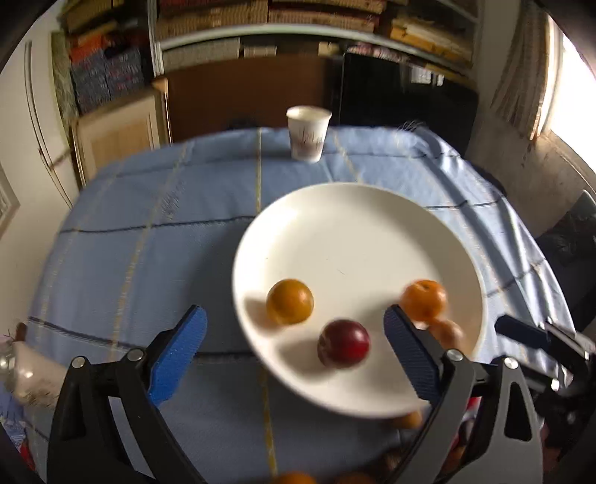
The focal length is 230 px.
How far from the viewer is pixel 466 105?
36.89 inches

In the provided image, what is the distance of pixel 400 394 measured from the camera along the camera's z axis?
0.14 m

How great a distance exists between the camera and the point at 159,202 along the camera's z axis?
30.4 centimetres

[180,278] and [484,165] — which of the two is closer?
[180,278]

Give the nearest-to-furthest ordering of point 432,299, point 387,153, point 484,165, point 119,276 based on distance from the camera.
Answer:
point 432,299
point 119,276
point 387,153
point 484,165

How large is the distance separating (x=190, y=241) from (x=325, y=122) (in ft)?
0.90

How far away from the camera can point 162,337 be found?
0.08m

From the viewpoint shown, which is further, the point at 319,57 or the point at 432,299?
the point at 319,57

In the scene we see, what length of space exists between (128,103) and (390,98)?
135.8 cm

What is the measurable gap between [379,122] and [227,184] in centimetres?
106.8

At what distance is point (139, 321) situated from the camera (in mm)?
186

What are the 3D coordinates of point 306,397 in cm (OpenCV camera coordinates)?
(0.8, 9.9, 12.6)

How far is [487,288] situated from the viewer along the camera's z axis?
221mm

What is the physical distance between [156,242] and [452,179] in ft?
1.70

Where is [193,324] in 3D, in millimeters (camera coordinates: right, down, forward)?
(-47, 37, 95)

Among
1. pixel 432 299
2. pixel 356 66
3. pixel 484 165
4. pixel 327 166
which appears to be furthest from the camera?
pixel 484 165

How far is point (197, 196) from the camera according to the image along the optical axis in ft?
1.03

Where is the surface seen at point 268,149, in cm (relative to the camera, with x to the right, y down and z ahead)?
(-4.9, -18.3, 40.9)

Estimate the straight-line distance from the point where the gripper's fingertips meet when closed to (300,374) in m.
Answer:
0.06

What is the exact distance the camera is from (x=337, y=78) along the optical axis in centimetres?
91.2

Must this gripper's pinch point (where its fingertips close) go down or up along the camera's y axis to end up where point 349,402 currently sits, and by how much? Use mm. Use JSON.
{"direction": "down", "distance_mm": 73}

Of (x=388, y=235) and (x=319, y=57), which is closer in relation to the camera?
(x=388, y=235)

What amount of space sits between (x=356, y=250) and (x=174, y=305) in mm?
202

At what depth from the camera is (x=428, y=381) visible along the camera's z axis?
0.06 meters

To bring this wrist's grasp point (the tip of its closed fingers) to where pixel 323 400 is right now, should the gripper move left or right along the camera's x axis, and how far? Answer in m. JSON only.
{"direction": "right", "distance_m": 0.019}

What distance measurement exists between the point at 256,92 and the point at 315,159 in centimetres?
84.7

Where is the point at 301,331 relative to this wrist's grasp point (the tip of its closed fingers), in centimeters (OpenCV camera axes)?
(0.6, 4.0, 5.7)
